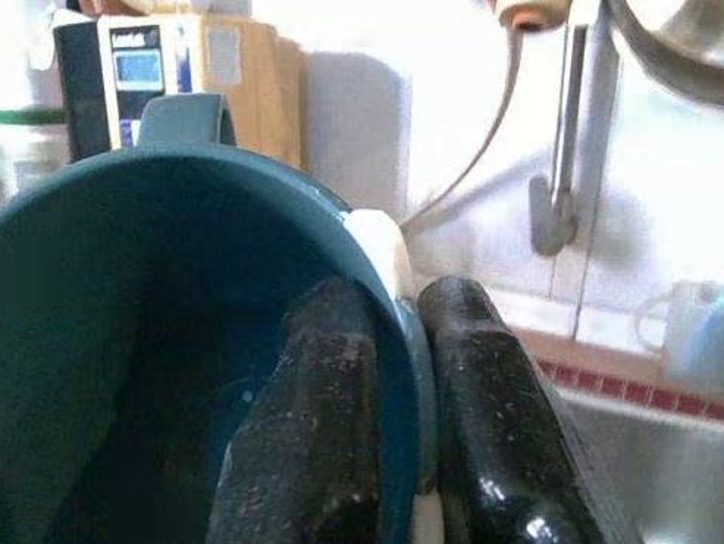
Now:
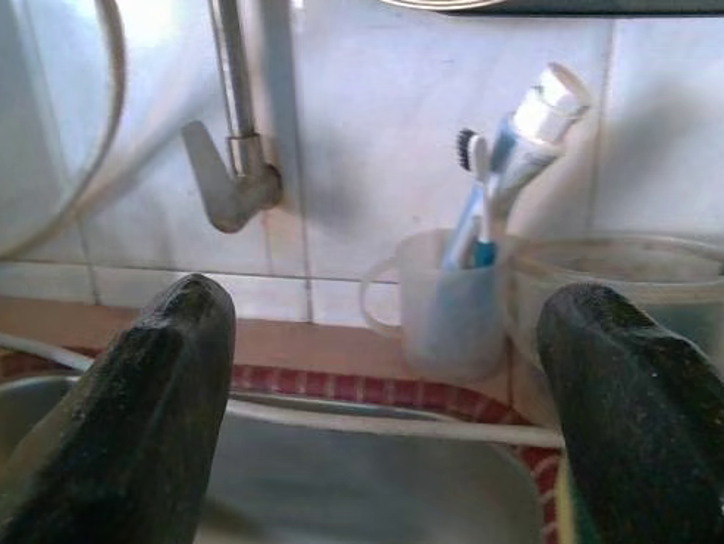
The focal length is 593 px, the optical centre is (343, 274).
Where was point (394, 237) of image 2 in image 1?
[663, 281]
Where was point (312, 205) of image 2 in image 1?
[598, 247]
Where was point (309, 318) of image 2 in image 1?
[573, 334]
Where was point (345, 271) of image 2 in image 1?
[615, 302]
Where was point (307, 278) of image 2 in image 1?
[579, 303]
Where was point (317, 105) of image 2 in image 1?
[620, 175]
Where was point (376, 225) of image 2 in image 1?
[650, 270]
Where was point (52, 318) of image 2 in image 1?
hidden
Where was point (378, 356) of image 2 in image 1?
[636, 370]
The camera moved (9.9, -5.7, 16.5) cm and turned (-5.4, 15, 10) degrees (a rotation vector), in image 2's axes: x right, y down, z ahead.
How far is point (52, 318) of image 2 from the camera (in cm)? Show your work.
In image 1: hidden, so can't triangulate
Estimated depth ~ 48.2 cm
